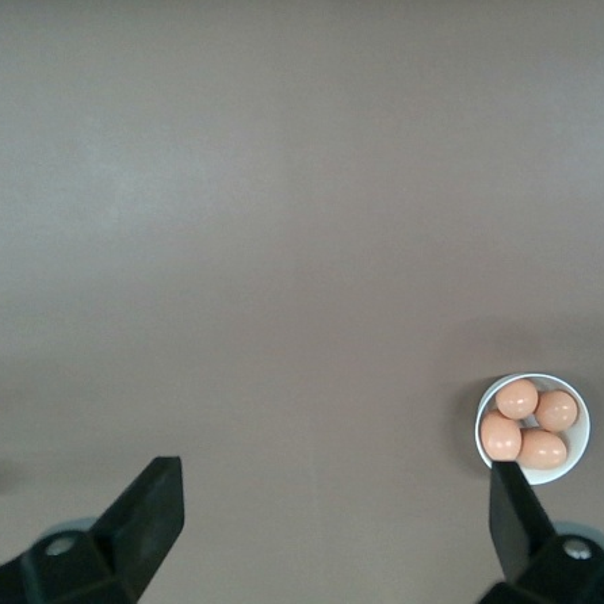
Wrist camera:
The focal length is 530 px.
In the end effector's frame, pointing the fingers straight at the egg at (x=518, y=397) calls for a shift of 6 inches right and 4 inches down.
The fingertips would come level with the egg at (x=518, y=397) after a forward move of 14 inches.
